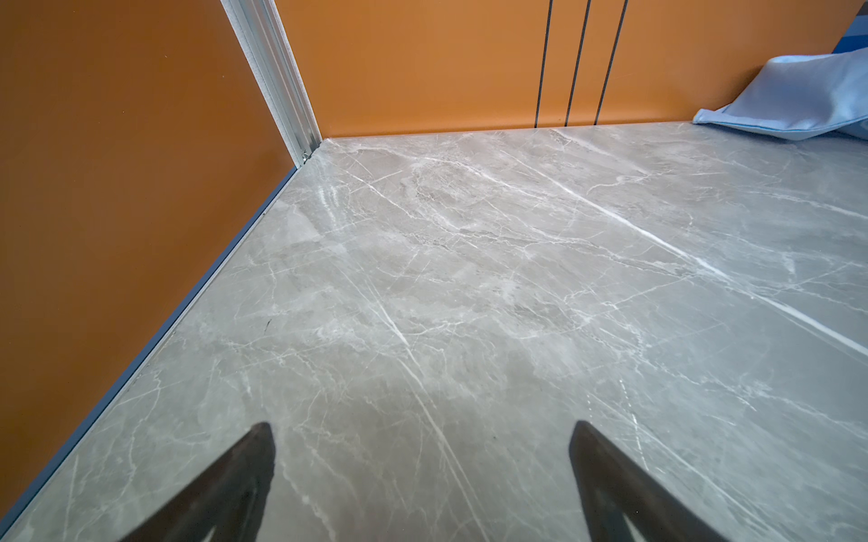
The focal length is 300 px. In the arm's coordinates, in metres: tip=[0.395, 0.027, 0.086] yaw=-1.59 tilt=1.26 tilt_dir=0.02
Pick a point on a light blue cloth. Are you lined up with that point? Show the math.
Light blue cloth: pixel (766, 109)
Going straight down, the gripper lands at: (441, 496)
Offset right in the picture ≈ 0.333 m
Offset up in the picture ≈ 0.275 m
Picture right, in the arm's axes = (cos(yaw), sin(yaw)) = (cos(-1.59), sin(-1.59)) = (-0.019, -1.000)
Picture up, in the arm's axes = (-sin(yaw), cos(yaw)) = (1.000, -0.019)
Move = offset right × picture right + offset up × picture up = 0.333 × (-0.019, -1.000) + 0.275 × (1.000, -0.019) = (0.269, -0.338) m
Target = tip + move = (0.395, 0.027) + (0.269, -0.338) = (0.664, -0.311) m
Length of the move = √(0.269² + (-0.338)²) = 0.432 m
Lined up (within 0.02 m)? 0.432 ≥ 0.02, so no
